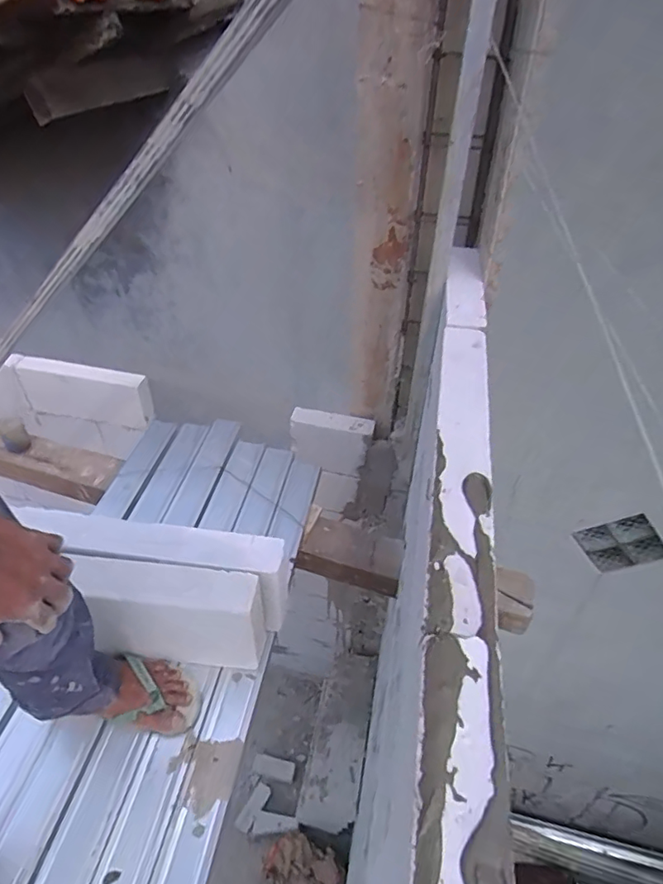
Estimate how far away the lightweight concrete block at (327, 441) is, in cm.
173.3
